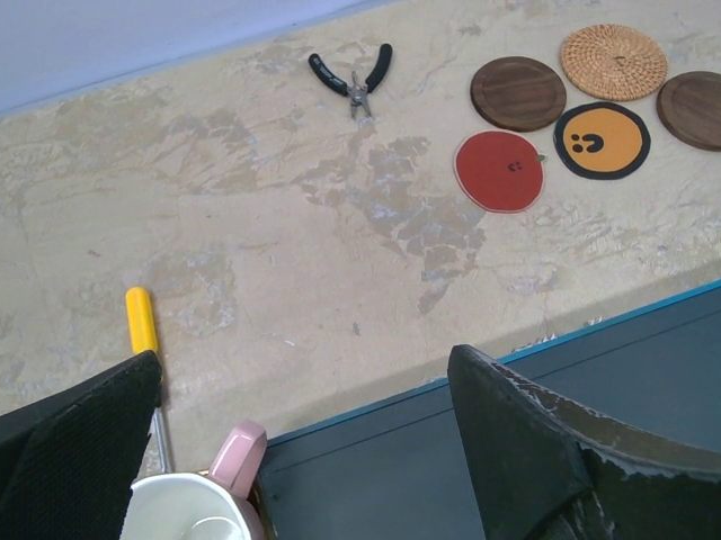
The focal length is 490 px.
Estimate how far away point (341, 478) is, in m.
0.304
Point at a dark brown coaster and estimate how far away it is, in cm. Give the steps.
Pixel: (519, 95)
Opposite edges: (471, 93), (566, 93)
Size in the image = 566 - 471 = 95 px
Real size ≈ 9.0 cm
Depth = focal length · real size / size in the image = 490 · 9.0 / 95 = 46.4 cm
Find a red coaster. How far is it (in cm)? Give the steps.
Pixel: (499, 171)
Opposite edges: (455, 171), (542, 171)
Size in the image = 542 - 455 = 87 px
Real size ≈ 7.8 cm
Depth = focal length · real size / size in the image = 490 · 7.8 / 87 = 43.9 cm
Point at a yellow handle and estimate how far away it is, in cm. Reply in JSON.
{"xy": [138, 297], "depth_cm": 38.8}
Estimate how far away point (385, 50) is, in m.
0.484
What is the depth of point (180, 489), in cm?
25.3
